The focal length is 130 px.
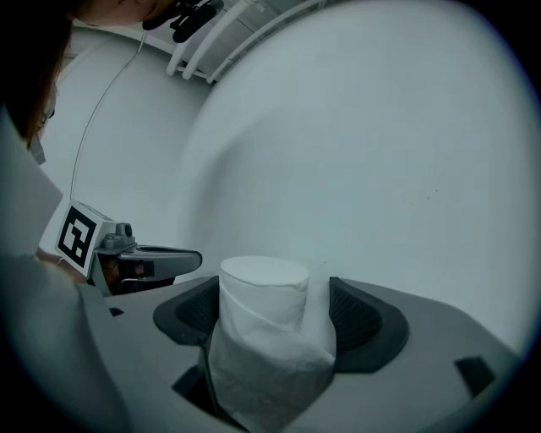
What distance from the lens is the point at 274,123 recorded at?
164mm

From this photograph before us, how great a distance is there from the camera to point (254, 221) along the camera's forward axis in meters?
0.160

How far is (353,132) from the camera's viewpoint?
0.092 metres

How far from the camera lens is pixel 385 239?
71 millimetres

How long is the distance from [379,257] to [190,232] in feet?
1.246

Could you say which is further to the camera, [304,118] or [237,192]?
[237,192]

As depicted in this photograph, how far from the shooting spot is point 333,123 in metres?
0.106

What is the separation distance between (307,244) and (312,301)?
5.2 cm

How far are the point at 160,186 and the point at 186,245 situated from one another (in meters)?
0.665

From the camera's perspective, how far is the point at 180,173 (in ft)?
1.821

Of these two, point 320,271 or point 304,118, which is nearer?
point 320,271

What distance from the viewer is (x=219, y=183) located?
0.241 metres

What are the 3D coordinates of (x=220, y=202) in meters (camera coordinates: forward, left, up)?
(0.227, 0.095, 0.025)

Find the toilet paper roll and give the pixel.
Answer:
(261, 293)

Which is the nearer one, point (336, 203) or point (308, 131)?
point (336, 203)

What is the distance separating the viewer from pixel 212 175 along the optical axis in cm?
27.2

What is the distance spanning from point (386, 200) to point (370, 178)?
0.021 metres

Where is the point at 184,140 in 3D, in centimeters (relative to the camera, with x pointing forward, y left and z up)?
(77.1, 65.0, 56.7)
